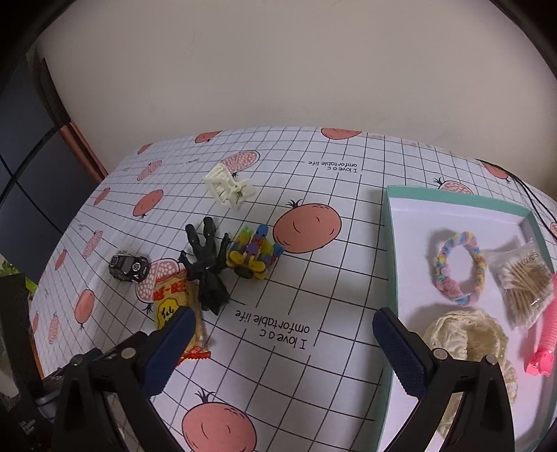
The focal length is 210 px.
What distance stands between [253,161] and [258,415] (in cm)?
32.0

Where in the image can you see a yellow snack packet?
(174, 303)

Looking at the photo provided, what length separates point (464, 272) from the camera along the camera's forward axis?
0.144 metres

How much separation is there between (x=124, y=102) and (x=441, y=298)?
0.982 meters

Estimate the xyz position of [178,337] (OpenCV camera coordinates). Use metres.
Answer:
(-0.047, 0.042, 0.083)

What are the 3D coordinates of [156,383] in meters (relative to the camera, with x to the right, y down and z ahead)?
(-0.048, 0.053, 0.058)

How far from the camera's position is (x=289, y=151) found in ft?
1.001

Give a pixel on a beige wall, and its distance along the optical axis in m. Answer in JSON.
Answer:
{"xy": [279, 70], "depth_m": 0.308}

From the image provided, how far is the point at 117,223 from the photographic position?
12.42 inches

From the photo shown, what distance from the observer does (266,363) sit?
150 mm

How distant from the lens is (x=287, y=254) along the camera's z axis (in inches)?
8.02

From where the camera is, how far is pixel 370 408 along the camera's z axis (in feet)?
0.372

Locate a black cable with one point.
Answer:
(529,195)

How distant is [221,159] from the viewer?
13.32 inches

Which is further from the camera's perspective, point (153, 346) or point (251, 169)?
point (251, 169)

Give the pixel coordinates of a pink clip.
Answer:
(547, 333)

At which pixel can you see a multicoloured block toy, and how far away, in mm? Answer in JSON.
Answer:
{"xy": [251, 253], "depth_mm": 169}

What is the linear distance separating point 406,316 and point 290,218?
0.493ft

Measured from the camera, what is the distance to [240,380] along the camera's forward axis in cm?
14.5

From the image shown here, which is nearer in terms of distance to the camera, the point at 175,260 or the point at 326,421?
the point at 326,421

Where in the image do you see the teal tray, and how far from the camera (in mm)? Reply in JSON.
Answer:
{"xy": [391, 244], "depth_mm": 161}

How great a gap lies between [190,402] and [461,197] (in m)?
0.332

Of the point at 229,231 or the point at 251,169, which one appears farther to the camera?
the point at 251,169
